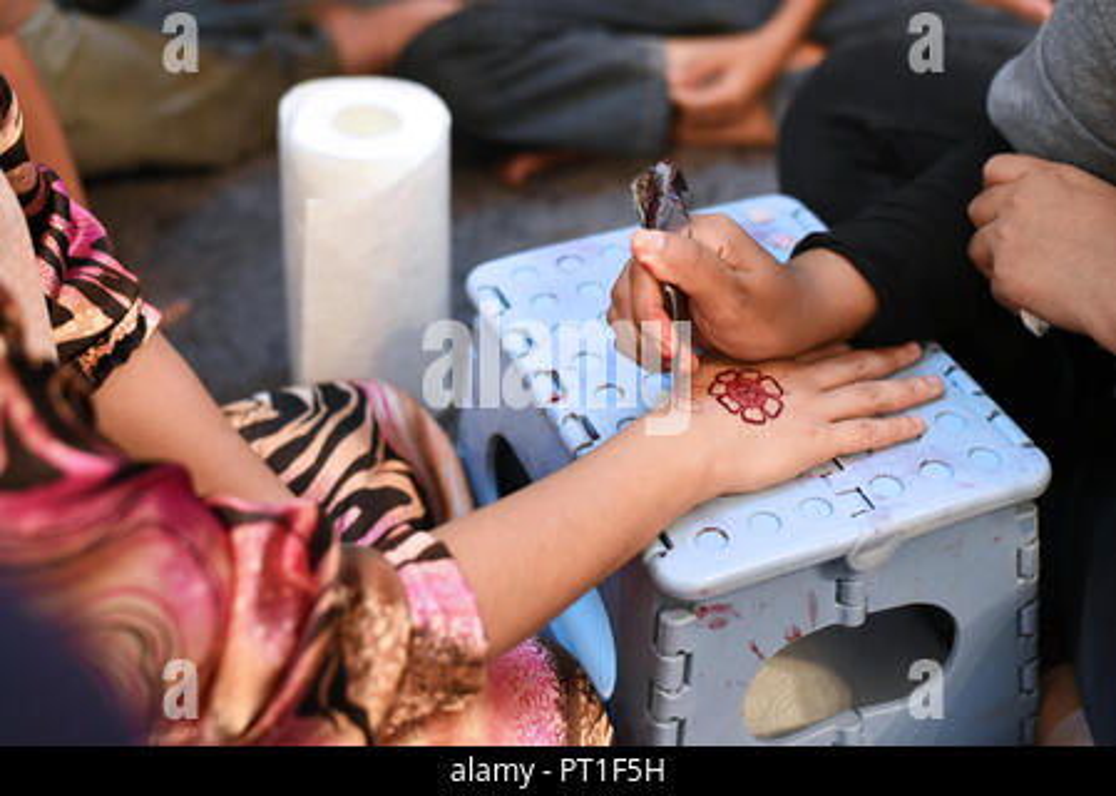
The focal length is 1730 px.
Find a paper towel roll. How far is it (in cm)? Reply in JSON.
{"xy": [364, 225], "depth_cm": 131.9}
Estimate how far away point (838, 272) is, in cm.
110.6
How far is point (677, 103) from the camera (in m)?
1.772
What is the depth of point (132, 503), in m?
0.784
